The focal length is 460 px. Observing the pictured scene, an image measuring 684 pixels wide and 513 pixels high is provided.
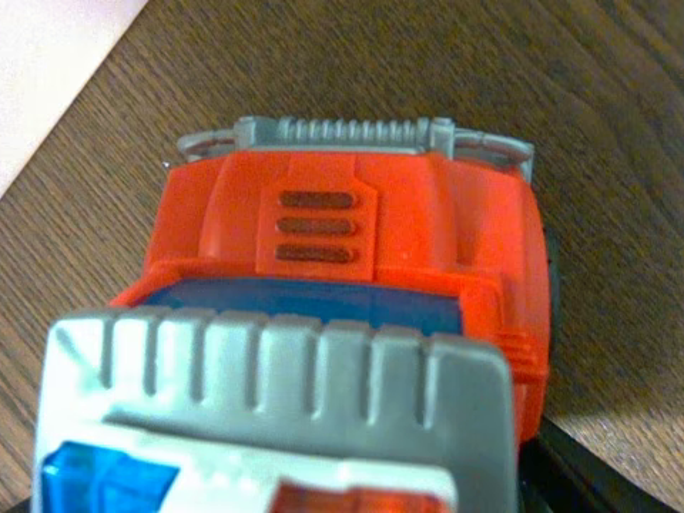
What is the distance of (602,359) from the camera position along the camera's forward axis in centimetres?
9.6

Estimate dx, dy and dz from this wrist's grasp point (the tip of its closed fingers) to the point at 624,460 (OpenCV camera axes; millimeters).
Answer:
(62, 10, 4)

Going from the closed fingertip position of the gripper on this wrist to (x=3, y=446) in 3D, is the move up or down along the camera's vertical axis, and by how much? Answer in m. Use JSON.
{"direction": "down", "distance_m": 0.018}

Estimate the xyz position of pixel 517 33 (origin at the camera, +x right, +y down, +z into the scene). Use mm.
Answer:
(34, -43, 90)

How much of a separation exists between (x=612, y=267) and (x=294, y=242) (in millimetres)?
66

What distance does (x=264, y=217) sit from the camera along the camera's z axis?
0.231ft

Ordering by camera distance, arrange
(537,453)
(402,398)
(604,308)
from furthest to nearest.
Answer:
(604,308) > (537,453) > (402,398)

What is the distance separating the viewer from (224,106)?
0.101 metres

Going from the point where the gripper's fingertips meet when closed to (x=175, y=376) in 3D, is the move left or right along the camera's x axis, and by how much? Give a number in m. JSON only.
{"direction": "left", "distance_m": 0.019}

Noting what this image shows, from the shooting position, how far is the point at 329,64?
9.6 centimetres

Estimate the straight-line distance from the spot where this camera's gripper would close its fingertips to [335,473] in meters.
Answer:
0.043

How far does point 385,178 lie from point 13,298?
10.5 centimetres

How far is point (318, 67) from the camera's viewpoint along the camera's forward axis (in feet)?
0.316

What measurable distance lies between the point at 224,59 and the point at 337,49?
0.025 metres

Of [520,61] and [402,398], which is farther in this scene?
[520,61]

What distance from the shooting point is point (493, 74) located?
0.091 meters

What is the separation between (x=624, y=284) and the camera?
0.093 metres

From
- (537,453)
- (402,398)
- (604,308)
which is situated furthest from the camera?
(604,308)

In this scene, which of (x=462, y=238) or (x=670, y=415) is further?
(x=670, y=415)

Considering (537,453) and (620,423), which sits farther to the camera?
(620,423)

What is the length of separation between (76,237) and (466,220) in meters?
0.093

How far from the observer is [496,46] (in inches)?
3.56

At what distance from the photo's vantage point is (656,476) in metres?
0.099

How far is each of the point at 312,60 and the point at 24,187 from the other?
0.253ft

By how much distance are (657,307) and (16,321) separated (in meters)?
0.151

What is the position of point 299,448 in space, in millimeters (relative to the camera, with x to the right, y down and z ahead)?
(-5, 22, 53)

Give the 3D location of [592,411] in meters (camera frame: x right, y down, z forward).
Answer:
(0.054, 0.033, 0.099)
